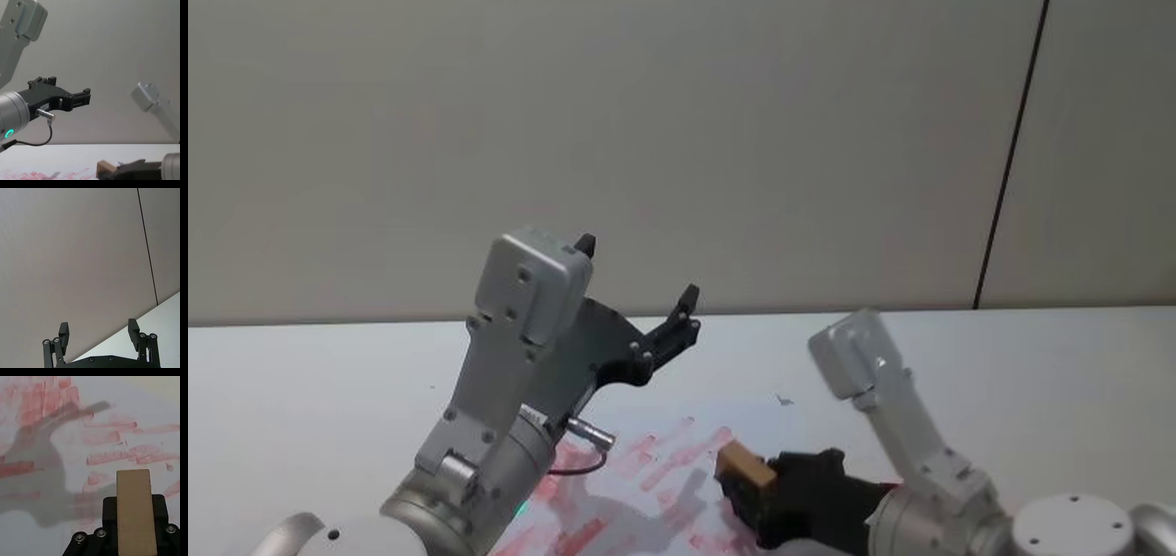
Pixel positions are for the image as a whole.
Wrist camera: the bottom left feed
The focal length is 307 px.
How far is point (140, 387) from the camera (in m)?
0.303
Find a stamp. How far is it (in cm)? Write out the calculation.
Pixel: (134, 497)
Endpoints: (116, 519), (153, 517)
Span in pixels = √((153 − 116)² + (519 − 517)²) = 37 px
True span ≈ 1.8 cm
Distance from the camera = focal length × true span ÷ span in pixels = 307 × 1.8 ÷ 37 = 14.9 cm
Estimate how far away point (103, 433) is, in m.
0.270
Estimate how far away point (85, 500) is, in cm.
23.0
